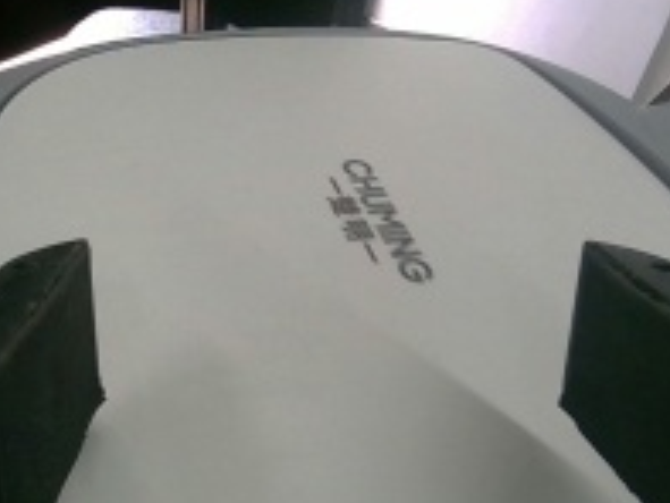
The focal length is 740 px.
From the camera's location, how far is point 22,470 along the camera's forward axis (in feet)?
0.23

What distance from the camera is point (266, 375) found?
4.96 inches

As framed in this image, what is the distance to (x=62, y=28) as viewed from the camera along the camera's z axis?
151.8 cm

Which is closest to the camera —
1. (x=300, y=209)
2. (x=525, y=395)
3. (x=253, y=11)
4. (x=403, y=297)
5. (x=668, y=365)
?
(x=668, y=365)

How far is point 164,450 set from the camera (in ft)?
0.30

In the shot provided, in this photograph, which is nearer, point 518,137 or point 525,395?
point 525,395

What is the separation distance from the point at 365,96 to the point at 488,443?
11.4 cm

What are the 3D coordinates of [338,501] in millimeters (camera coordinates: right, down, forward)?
(0, 31, 92)

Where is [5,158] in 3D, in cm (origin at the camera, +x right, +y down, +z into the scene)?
(-7.2, -2.0, 15.5)

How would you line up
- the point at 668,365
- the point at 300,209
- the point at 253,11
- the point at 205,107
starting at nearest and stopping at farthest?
the point at 668,365 → the point at 300,209 → the point at 205,107 → the point at 253,11

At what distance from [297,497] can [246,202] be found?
0.07m

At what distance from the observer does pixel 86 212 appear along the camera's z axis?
0.15 m

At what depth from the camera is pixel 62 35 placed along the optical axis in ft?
5.02

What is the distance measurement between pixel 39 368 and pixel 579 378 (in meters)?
0.07

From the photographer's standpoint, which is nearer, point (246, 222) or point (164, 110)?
point (246, 222)

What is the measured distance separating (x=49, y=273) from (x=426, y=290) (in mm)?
78

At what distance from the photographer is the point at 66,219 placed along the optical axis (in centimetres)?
14.3

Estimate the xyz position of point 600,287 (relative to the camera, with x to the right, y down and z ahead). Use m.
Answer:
(0.033, 0.004, 0.095)

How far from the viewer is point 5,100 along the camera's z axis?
17.0 cm

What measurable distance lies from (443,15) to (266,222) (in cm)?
178.3

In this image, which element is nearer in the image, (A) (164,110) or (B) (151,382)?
(B) (151,382)

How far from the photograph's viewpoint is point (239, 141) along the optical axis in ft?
0.56

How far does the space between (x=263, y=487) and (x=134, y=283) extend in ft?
0.14
